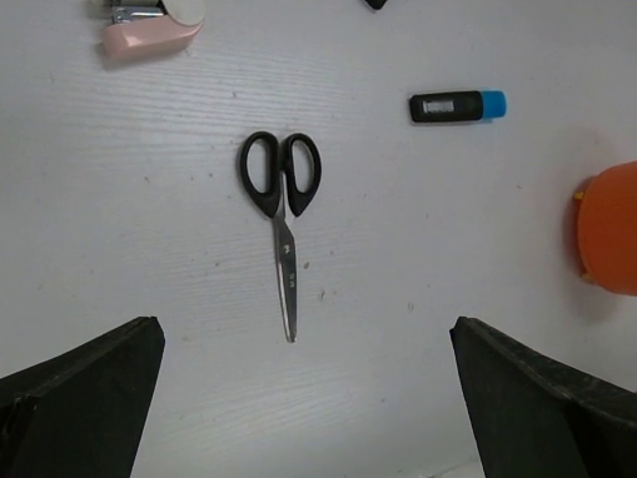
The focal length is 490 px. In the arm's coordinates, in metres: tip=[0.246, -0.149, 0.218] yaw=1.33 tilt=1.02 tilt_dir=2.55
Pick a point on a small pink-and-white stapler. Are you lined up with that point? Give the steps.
Small pink-and-white stapler: at (148, 20)
Where the gripper would land if lowered straight down: (170, 308)
Gap right in the image ≈ -0.022 m
Gap up in the image ≈ 0.178 m
Image right, in the arm's axes = (cos(yaw), sin(yaw)) = (cos(1.33), sin(1.33)) = (0.238, 0.971)
Image up, in the arm's axes = (-sin(yaw), cos(yaw)) = (-0.971, 0.238)
Move = gap right · image right + gap up · image up = -0.022 · (0.238, 0.971) + 0.178 · (-0.971, 0.238) = (-0.178, 0.021) m
Target = tip + move = (0.246, -0.149) + (-0.178, 0.021) = (0.068, -0.128) m
Length of the move = √((-0.178)² + 0.021²) = 0.179 m
Lined up (within 0.02 m)? 0.179 ≥ 0.02, so no
